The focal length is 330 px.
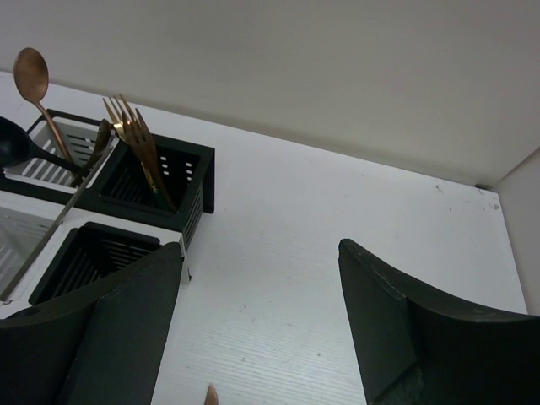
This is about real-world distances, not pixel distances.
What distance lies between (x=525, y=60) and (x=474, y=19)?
0.090 m

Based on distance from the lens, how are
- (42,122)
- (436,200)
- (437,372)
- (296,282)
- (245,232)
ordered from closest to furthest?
(437,372) → (42,122) → (296,282) → (245,232) → (436,200)

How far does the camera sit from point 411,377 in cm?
7.3

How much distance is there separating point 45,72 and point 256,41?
0.251 metres

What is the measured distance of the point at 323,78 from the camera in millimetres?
471

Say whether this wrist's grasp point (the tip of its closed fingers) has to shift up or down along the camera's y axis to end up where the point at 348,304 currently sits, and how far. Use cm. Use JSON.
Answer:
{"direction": "down", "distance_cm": 2.0}

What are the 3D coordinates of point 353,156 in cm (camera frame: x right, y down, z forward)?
(14.2, -8.4, 58.2)

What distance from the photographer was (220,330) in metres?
0.382

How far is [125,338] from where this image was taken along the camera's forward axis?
3.63 inches

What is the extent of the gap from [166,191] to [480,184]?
0.534 m

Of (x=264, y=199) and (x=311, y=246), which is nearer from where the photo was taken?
(x=311, y=246)

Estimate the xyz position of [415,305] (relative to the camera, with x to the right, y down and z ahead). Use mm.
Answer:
(32, 22, 74)

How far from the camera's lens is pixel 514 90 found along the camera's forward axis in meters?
0.437

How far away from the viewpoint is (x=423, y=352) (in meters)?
0.067

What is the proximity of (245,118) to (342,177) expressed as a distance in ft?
0.615

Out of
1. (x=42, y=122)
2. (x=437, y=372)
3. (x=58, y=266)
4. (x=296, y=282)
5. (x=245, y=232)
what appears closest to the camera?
(x=437, y=372)

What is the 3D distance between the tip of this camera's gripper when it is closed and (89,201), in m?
0.224

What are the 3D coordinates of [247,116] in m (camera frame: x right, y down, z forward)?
(-0.040, -0.147, 0.552)

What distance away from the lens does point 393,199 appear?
0.527 m

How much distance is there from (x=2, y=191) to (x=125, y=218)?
11.4 centimetres

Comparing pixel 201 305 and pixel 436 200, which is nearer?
pixel 201 305

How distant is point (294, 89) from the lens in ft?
1.624

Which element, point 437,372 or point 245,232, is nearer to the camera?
point 437,372

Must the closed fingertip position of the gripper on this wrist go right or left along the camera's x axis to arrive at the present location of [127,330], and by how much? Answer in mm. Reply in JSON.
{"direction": "left", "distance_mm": 36}

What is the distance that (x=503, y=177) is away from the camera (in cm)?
56.5

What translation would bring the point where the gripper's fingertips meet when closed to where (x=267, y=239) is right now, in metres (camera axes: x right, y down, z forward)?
(-0.001, 0.028, 0.307)

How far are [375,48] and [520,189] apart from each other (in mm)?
331
